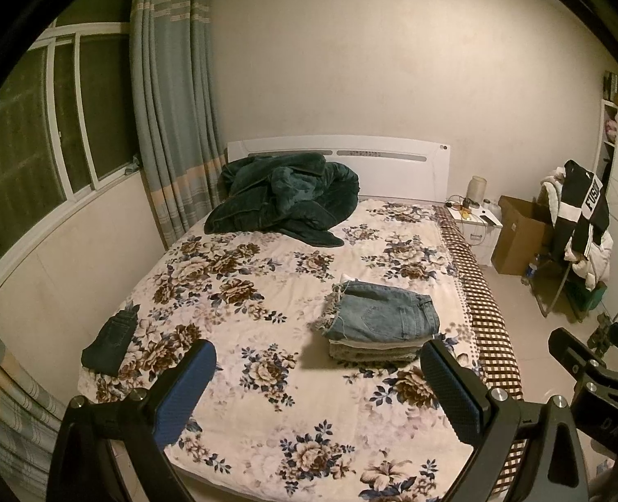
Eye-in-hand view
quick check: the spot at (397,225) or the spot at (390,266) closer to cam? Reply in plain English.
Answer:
In the comparison between the spot at (397,225) and the spot at (390,266), the closer to the camera is the spot at (390,266).
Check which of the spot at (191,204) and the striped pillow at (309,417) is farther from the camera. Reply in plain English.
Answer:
I can't answer that: there isn't a striped pillow in the photo.
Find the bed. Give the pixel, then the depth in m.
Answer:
(274,399), 0.70 meters
